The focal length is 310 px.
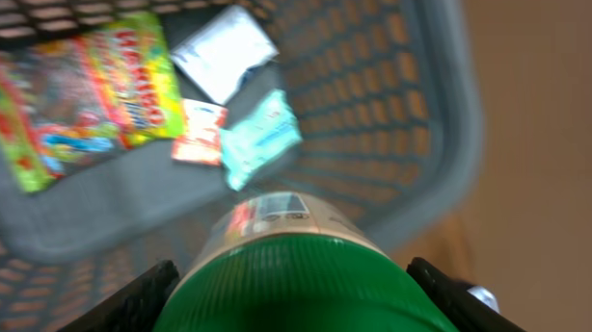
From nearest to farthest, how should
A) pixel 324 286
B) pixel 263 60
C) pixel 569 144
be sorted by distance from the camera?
1. pixel 324 286
2. pixel 263 60
3. pixel 569 144

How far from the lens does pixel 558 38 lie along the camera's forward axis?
43.5cm

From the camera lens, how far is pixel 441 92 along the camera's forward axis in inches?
10.59

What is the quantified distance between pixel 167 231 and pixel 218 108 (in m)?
0.16

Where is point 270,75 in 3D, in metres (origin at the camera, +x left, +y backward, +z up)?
(0.035, -0.429, 0.125)

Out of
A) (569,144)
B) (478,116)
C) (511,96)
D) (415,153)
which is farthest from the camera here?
(511,96)

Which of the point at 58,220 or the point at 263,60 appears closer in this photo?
the point at 58,220

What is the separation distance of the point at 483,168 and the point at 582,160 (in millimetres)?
156

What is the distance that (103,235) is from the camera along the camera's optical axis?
346 mm

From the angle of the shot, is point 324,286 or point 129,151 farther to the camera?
point 129,151

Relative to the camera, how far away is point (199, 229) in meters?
0.33

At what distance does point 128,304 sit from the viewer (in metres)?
0.07

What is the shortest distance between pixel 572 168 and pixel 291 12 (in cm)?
48.2

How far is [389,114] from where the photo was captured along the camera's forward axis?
1.034 ft

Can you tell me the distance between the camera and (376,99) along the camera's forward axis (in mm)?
322

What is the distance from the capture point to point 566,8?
41.7cm

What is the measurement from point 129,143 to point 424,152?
30.8cm

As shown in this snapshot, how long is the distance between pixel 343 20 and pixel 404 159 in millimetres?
154

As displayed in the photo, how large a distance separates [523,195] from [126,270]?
2.059 ft

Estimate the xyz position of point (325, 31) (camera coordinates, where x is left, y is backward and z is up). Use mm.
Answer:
(-32, -343, 148)

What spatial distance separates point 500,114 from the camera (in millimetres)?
538

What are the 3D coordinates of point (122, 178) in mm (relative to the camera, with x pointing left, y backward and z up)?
(197, -355, -14)

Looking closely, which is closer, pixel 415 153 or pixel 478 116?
pixel 478 116
